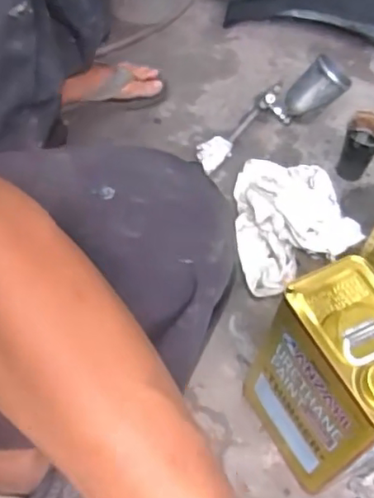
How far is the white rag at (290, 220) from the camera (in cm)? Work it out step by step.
Edge pixels: (261, 159), (261, 297)
Physical span ≈ 22.1 cm
Span in the image = 297 − 159 = 138 px
Focal length ≈ 580 px
Distance from the camera = focal length × physical span ÷ span in the image = 580 × 22.1 ÷ 138 = 92.9 cm
